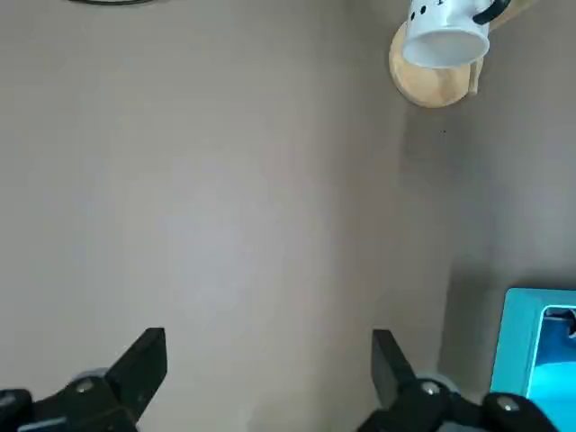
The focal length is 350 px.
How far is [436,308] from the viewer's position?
2.089 feet

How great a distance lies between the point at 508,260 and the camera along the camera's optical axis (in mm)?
624

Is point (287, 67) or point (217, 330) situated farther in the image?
point (217, 330)

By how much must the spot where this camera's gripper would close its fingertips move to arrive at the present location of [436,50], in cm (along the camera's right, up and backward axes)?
(18.2, 25.3, -25.5)

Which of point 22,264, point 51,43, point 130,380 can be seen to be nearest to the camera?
point 130,380

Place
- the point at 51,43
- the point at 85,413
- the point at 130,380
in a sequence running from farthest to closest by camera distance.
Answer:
1. the point at 51,43
2. the point at 130,380
3. the point at 85,413

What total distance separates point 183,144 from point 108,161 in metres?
0.131

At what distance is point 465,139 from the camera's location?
589 millimetres

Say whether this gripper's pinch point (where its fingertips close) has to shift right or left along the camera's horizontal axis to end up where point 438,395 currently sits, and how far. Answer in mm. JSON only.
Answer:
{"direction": "right", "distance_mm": 48}

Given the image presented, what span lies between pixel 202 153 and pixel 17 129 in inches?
12.10

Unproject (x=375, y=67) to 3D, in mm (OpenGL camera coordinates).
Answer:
(141, 251, -568)

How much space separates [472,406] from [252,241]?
1.731ft

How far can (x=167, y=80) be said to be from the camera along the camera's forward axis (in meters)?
0.566

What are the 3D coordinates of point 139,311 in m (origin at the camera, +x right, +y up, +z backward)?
(-0.271, -0.164, -0.629)

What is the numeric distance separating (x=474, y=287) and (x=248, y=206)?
0.433m

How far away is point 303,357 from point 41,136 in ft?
1.955

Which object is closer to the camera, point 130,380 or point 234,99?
point 130,380

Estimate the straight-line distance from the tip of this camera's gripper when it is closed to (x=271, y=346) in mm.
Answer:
521

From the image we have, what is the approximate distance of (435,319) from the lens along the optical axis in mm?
640

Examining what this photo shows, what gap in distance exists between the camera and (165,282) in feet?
2.036

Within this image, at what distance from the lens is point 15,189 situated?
59.0cm

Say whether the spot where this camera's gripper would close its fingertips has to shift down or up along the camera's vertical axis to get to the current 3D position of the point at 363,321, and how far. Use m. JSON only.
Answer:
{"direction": "down", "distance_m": 0.134}

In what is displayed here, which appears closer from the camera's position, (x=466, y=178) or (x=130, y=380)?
(x=130, y=380)

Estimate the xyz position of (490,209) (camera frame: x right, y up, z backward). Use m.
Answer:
(0.353, 0.021, -0.609)

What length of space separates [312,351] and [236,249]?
0.780 feet

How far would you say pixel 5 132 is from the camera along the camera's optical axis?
0.575 m

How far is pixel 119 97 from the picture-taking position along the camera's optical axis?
0.569 m
